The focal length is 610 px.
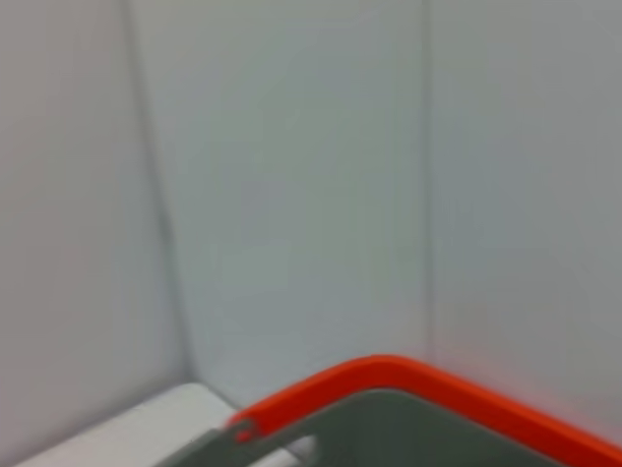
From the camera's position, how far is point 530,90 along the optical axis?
1.085ft

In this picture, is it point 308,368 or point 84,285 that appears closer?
point 308,368

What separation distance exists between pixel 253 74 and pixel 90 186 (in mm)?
263

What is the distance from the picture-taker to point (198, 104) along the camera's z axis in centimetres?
57.6

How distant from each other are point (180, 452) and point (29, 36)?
0.429 meters

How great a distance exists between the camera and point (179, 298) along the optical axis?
74.5 cm

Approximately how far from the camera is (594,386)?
1.166 feet

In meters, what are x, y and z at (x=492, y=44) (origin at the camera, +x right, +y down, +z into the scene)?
(0.099, -0.104, 0.339)

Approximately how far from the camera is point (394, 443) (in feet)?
1.470

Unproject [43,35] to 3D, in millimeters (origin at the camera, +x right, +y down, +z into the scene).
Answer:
(-257, -190, 596)

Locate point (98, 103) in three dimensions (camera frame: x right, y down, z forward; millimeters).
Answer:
(-222, -136, 646)

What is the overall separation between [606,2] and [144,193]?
1.752ft

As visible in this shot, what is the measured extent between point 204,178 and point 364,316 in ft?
0.735

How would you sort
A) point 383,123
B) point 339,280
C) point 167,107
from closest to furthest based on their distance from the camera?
point 383,123, point 339,280, point 167,107

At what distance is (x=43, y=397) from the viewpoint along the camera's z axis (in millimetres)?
700

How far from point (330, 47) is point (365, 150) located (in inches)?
2.96

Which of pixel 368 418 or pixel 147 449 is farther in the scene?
pixel 147 449

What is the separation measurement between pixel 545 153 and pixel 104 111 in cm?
47.6

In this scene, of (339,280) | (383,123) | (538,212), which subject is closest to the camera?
(538,212)

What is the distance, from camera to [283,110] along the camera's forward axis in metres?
0.490

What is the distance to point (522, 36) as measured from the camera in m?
0.325

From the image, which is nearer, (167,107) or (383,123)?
(383,123)

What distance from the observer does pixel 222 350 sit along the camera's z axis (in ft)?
2.314
